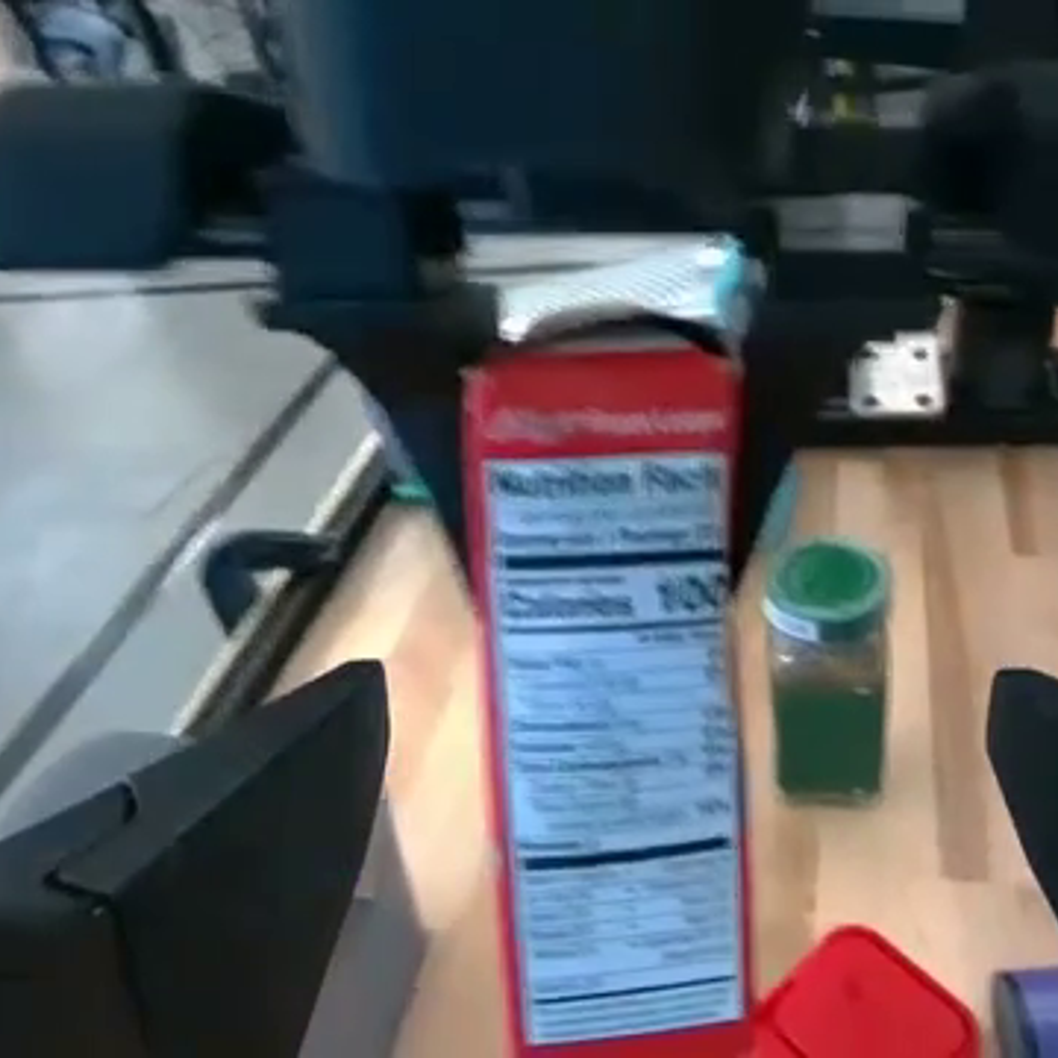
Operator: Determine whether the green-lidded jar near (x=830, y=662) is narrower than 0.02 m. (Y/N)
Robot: N.
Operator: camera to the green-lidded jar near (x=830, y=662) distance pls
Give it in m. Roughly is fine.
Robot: About 0.33 m.
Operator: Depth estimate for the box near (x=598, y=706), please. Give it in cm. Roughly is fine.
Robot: About 14 cm.
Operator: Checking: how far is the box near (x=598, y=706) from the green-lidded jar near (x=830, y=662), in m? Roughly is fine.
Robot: About 0.20 m.
